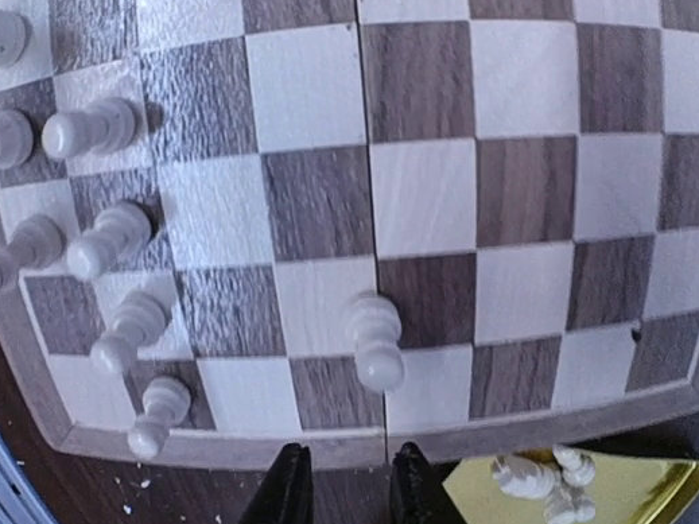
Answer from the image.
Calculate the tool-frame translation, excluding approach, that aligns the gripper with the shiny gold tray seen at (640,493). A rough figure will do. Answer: 17 centimetres right, then 14 centimetres down
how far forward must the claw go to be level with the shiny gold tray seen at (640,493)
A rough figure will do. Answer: roughly 5 centimetres
